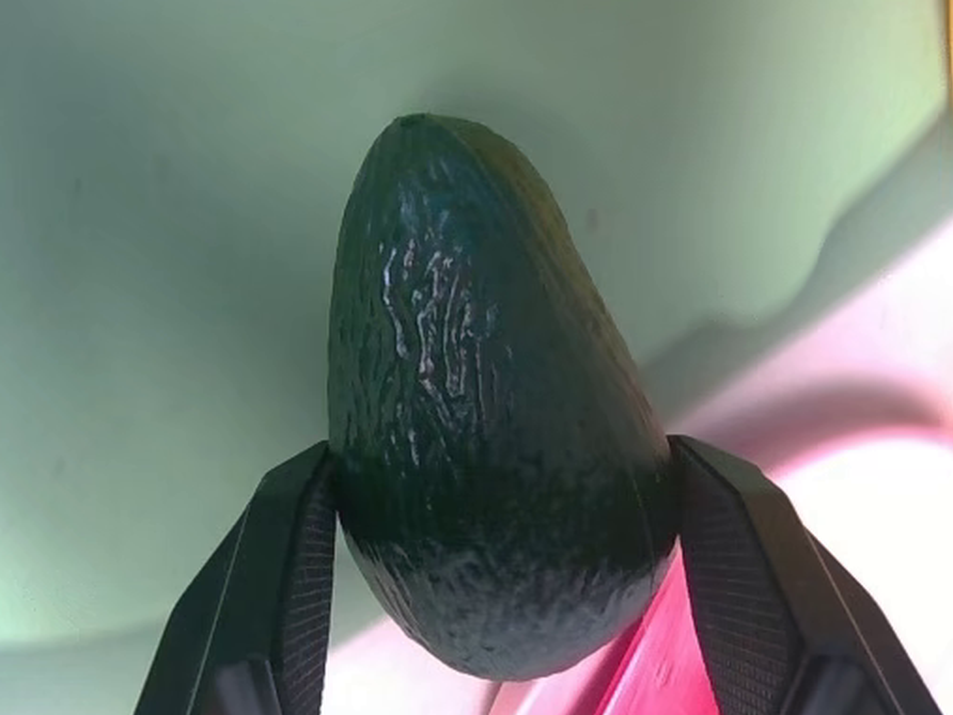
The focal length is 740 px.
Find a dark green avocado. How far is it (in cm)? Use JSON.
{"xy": [504, 486], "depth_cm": 10.2}
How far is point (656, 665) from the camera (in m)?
0.196
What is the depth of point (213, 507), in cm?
15.8
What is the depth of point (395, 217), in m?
0.098
